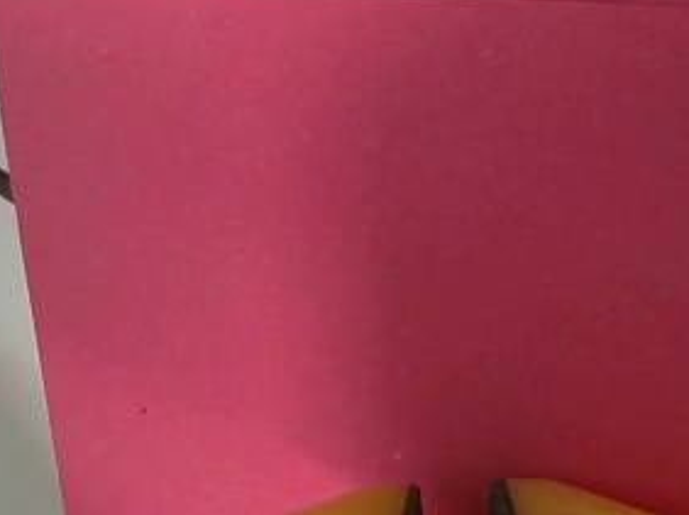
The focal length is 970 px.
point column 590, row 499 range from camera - 3.3 inches
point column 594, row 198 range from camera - 3.0 inches
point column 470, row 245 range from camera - 3.4 inches
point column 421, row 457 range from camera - 3.9 inches
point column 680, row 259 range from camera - 2.9 inches
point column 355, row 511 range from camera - 3.3 inches
